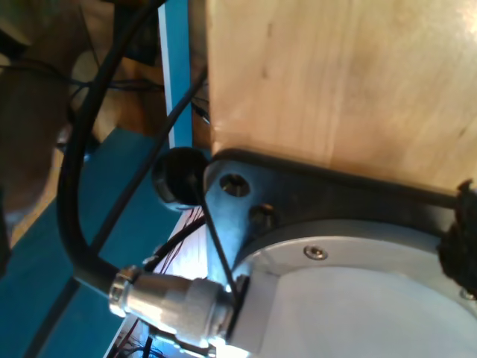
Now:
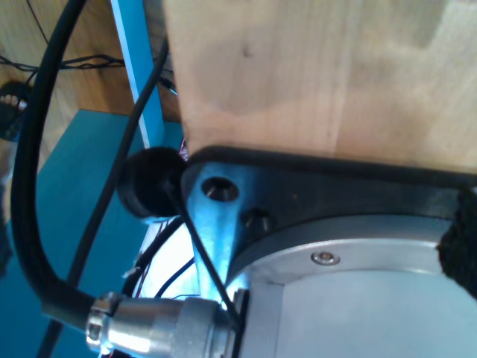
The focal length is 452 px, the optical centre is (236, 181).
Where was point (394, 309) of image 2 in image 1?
[365, 298]
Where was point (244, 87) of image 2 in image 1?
[261, 103]
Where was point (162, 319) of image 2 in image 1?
[174, 292]
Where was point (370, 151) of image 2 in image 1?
[358, 166]
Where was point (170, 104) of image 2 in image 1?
[201, 133]
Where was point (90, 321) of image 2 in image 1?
[114, 285]
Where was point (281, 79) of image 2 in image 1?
[290, 99]
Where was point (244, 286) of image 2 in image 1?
[246, 273]
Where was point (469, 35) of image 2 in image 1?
[434, 78]
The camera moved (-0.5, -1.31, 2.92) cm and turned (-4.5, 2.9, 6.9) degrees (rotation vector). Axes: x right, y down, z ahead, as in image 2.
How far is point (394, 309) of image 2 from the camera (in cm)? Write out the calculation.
Same point in image 1: (365, 298)
Lens distortion: small
With the camera's turn undone = (365, 298) rotated by (4.5, -2.9, -6.9) degrees = (349, 245)
Shift in y = 245 - 309 = -64 px
Pixels from centre = 245 - 181 = 64 px
Depth = (focal length * move down - pixels from centre * move ahead) / shift = (452 * (-1.31) - 64 * 2.92) / (-64) = (-592.12 - 186.88) / (-64) = -779 / (-64) = 12.2 cm
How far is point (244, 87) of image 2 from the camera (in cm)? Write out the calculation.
Same point in image 1: (261, 103)
Lens distortion: small
With the camera's turn undone = (261, 103) rotated by (4.5, -2.9, -6.9) degrees = (227, 65)
Shift in y = 65 - 87 = -22 px
Pixels from centre = 65 - 181 = -116 px
Depth = (focal length * move down - pixels from centre * move ahead) / shift = (452 * (-1.31) - (-116) * 2.92) / (-22) = (-592.12 - (-338.72)) / (-22) = -253.4 / (-22) = 11.5 cm
